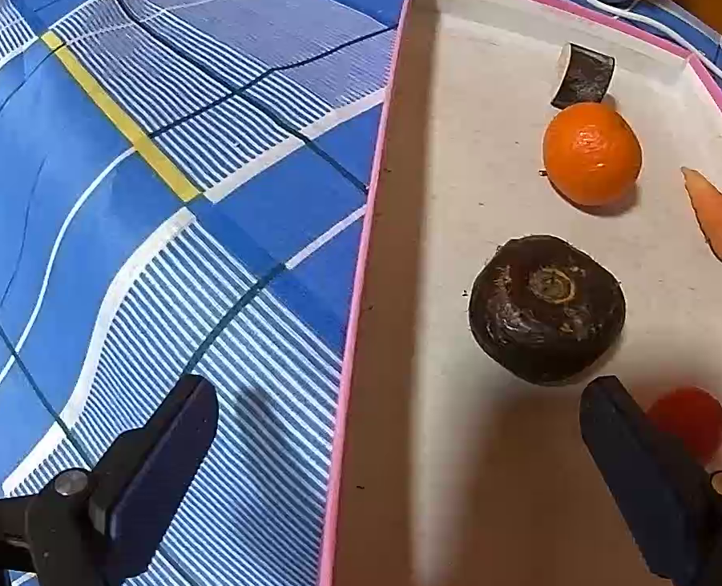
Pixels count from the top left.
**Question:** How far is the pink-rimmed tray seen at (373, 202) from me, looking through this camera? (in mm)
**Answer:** 123 millimetres

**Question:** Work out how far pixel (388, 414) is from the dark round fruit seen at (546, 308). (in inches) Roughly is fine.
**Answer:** 2 inches

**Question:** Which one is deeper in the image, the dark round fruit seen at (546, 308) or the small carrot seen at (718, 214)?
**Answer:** The small carrot

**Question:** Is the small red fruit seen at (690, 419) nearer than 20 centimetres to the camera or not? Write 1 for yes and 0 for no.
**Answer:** 1

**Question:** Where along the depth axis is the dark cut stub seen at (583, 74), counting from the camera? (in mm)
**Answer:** 192 millimetres

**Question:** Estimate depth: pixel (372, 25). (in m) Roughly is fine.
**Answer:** 0.24 metres

